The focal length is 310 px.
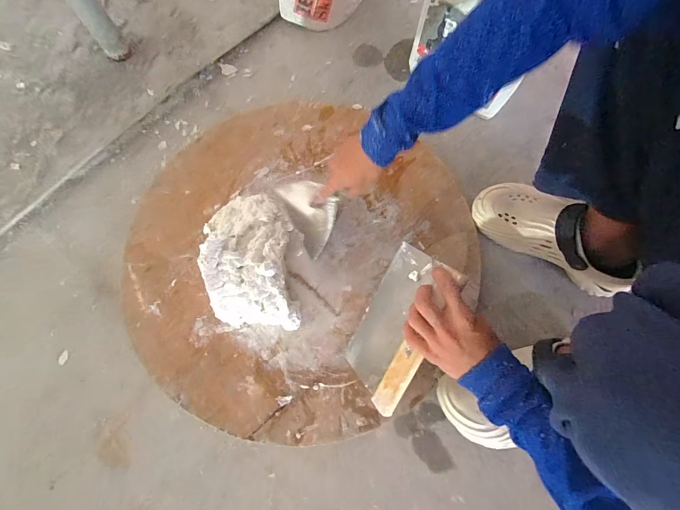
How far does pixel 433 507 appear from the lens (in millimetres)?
441

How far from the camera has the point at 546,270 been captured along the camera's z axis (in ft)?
1.754

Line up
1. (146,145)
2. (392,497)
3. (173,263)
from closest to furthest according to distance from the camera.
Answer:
(392,497)
(173,263)
(146,145)

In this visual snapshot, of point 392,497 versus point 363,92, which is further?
point 363,92

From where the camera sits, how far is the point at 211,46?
2.182 ft

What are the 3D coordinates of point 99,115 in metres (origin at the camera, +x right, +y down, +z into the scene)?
(-0.480, -0.279, 0.618)

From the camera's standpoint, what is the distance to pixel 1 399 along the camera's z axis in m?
0.491

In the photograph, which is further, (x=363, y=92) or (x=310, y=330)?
(x=363, y=92)

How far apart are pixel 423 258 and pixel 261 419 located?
0.331 m

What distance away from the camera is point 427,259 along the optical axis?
0.400 m

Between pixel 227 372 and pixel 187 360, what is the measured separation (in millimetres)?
65

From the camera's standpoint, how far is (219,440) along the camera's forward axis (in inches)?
18.53

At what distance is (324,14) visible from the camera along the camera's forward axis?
66.5 cm

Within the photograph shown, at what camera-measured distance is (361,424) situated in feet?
1.479

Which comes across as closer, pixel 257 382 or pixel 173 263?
pixel 257 382

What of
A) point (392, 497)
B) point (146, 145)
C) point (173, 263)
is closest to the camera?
point (392, 497)

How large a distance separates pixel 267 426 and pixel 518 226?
0.495 m

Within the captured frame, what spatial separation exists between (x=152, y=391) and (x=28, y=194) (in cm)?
43.3

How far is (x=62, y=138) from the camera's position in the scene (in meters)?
0.583

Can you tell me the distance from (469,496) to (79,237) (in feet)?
2.509

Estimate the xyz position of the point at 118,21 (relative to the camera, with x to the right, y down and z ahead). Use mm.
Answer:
(-502, -530, 703)

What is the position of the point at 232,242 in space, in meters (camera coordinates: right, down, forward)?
(-0.163, -0.019, 0.472)

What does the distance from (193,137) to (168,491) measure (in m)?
0.608
